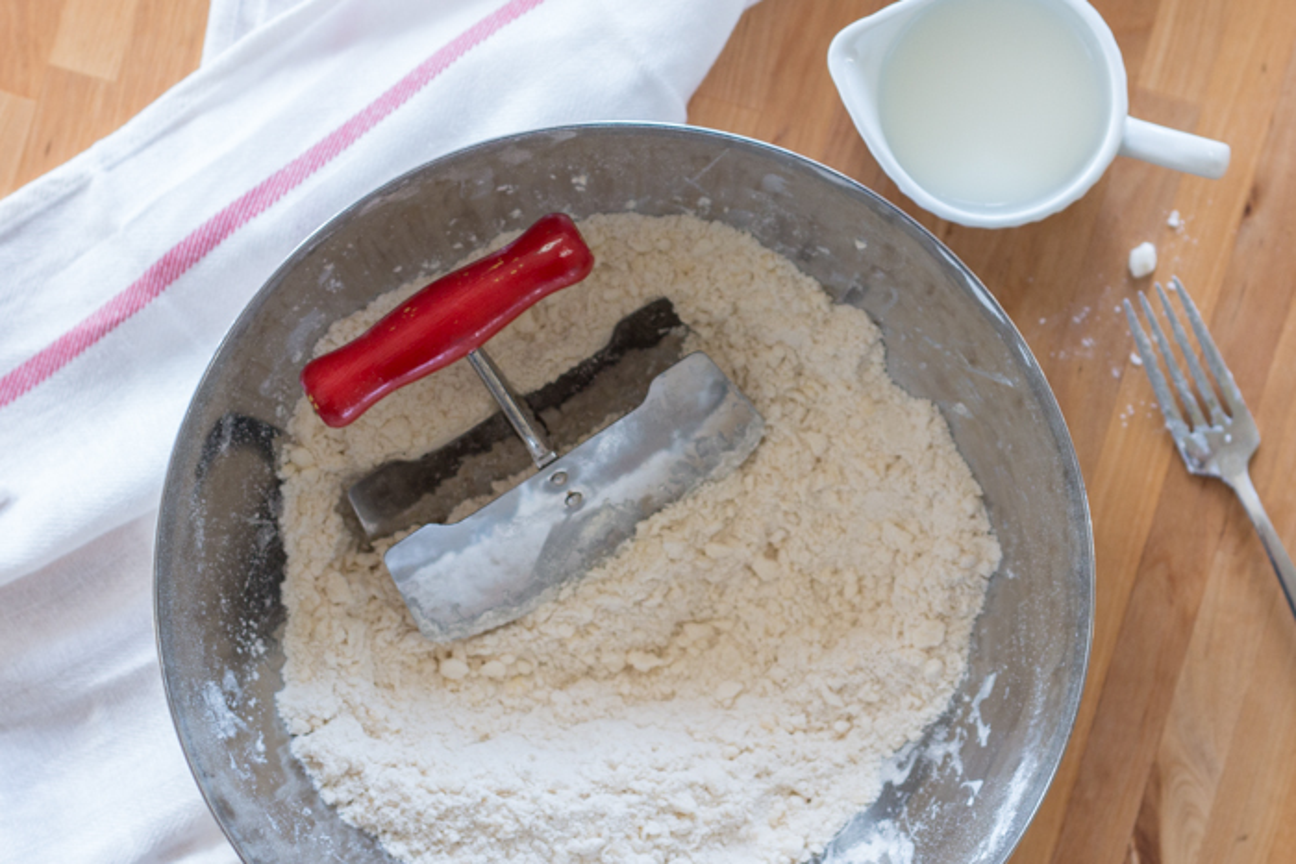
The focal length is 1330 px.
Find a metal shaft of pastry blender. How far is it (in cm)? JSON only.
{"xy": [513, 407], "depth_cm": 41.6}
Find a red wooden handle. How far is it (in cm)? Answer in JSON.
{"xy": [447, 320], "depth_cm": 38.2}
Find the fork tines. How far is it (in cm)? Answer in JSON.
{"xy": [1191, 361], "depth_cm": 42.3}
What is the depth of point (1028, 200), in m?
0.412
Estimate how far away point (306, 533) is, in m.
0.431
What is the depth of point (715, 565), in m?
0.437
